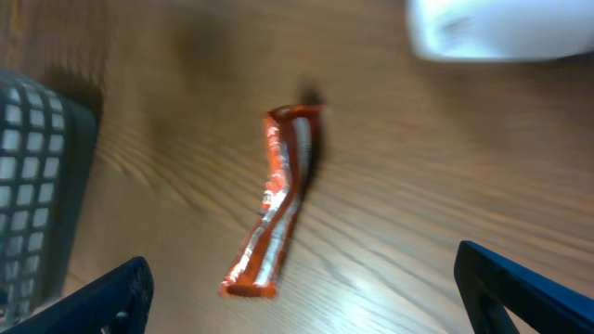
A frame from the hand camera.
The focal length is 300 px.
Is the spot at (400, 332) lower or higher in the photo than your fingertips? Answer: lower
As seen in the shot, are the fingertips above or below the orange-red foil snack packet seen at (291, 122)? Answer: below
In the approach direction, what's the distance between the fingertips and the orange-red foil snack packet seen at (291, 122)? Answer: 15.6 centimetres
